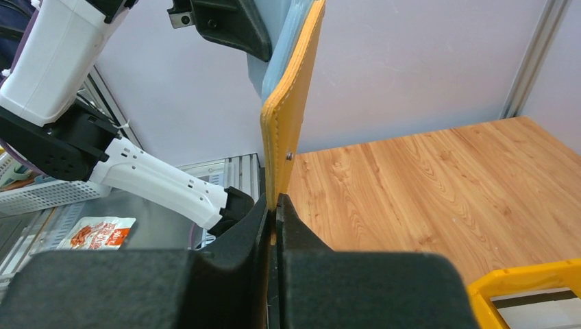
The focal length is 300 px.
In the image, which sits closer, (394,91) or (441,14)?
(441,14)

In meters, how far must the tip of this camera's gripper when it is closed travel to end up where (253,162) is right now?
0.664

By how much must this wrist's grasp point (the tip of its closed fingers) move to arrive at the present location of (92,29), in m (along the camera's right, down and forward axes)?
(-0.186, -0.151, 0.138)

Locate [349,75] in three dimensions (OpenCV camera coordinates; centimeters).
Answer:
(14.9, -21.1, 70.7)

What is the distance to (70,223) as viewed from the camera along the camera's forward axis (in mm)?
716

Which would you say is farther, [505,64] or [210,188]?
[505,64]

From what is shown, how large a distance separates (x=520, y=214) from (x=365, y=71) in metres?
0.441

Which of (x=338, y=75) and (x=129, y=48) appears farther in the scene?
(x=338, y=75)

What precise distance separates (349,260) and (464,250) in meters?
0.612

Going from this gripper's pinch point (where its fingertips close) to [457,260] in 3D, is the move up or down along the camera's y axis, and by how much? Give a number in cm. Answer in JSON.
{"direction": "down", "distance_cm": 15.5}

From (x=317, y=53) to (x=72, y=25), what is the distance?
1.592 feet

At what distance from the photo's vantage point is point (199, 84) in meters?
0.685

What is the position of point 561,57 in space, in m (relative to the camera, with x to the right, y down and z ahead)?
(0.621, -0.238, 0.664)

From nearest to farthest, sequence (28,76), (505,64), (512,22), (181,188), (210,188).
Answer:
(28,76), (181,188), (210,188), (512,22), (505,64)

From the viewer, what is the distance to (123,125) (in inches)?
27.66

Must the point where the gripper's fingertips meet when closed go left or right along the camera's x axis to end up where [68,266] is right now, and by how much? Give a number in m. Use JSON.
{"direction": "left", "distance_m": 0.019}

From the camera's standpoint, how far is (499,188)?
62.7 centimetres

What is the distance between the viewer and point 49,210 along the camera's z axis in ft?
2.511

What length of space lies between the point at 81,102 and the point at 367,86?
594 millimetres

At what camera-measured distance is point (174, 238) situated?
2.109 ft

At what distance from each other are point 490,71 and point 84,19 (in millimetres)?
848

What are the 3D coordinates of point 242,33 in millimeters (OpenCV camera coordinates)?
(-29, -82, 186)

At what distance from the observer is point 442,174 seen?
0.678 meters

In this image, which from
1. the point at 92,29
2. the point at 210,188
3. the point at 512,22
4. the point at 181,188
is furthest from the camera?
the point at 512,22

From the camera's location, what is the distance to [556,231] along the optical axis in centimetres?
53.8

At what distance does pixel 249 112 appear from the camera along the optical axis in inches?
29.33

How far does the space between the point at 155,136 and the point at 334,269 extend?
0.814m
